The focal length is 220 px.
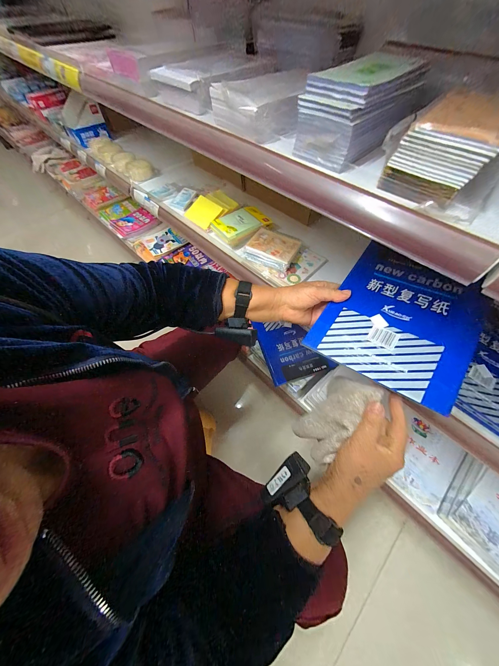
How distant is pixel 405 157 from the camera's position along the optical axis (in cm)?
23.1

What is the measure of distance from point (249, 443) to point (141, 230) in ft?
3.494

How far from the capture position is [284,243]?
54.2 centimetres

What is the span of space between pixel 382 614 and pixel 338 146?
1.265 metres

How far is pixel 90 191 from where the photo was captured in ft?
4.133

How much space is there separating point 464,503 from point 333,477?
1.657 ft

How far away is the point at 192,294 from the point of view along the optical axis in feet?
1.153

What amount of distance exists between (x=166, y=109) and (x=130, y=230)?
0.789 meters

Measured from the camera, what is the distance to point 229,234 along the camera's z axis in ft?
1.804

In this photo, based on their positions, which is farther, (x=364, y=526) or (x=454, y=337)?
(x=364, y=526)

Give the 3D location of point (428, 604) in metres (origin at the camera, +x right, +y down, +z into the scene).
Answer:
(0.563, 0.854, 0.696)

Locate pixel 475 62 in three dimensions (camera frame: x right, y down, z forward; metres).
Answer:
(0.295, -0.353, 0.289)

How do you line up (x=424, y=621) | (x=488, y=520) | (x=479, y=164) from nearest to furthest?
1. (x=479, y=164)
2. (x=488, y=520)
3. (x=424, y=621)

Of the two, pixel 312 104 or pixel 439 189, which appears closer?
pixel 439 189

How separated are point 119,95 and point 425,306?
728 mm

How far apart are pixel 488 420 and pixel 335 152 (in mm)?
442

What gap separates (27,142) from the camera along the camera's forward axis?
162.9cm

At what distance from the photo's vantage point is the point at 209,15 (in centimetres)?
51.9

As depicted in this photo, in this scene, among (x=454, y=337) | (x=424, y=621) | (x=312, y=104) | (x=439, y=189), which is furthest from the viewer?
(x=424, y=621)

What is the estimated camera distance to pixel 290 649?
0.581 meters

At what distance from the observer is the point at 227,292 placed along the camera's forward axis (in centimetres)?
36.3

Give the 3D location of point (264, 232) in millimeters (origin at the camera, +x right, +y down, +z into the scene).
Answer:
(38, -258, 566)

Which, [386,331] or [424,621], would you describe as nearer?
[386,331]
